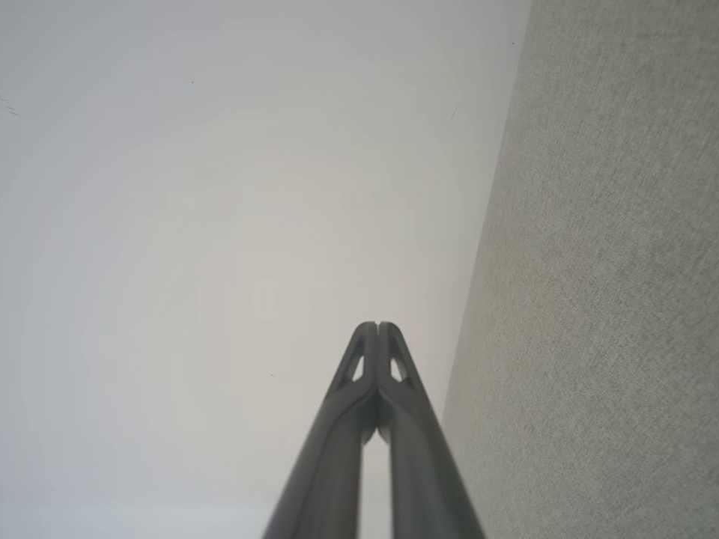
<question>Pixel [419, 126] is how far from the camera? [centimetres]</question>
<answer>48.2 cm</answer>
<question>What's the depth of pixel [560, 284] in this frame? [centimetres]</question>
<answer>21.9 cm</answer>
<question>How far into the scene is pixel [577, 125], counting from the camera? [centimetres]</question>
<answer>20.6 cm</answer>
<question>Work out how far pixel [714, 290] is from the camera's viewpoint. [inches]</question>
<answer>4.8 in</answer>
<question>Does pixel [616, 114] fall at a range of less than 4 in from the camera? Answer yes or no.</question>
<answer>No</answer>
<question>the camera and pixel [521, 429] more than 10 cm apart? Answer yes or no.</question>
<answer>Yes</answer>
